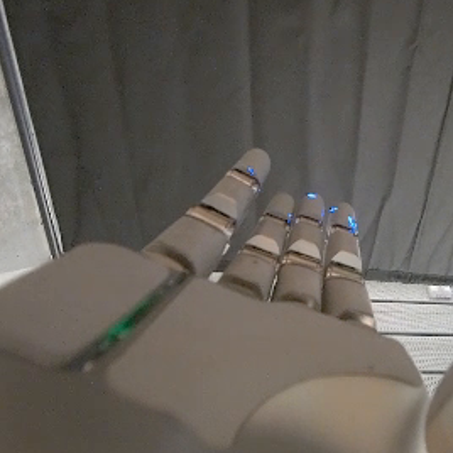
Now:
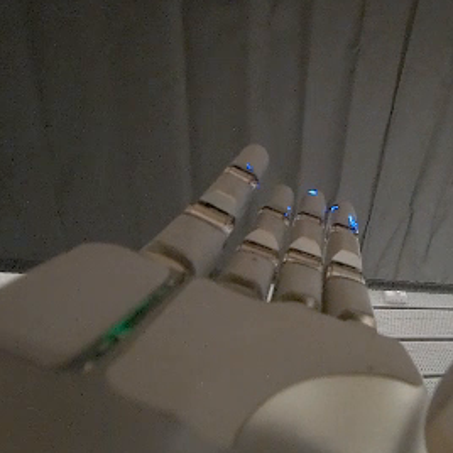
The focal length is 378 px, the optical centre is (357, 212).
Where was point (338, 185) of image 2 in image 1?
[393, 179]
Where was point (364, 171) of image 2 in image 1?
[418, 167]
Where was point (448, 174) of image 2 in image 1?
out of view
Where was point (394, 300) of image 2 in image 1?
[438, 295]
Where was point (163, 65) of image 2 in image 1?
[230, 70]
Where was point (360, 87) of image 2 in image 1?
[416, 83]
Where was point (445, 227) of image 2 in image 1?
out of view
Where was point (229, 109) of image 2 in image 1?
[289, 109]
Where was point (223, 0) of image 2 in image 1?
[287, 6]
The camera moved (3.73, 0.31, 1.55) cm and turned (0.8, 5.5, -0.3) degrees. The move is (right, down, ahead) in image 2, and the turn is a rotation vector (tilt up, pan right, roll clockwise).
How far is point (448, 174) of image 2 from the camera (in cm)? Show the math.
Match in image 1: out of view, so can't triangulate
Estimated depth ≈ 82.4 cm
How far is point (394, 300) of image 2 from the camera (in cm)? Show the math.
Match in image 1: (438, 295)
Lens distortion: small, but non-square pixels can throw off triangulation
Estimated depth ≈ 95.6 cm
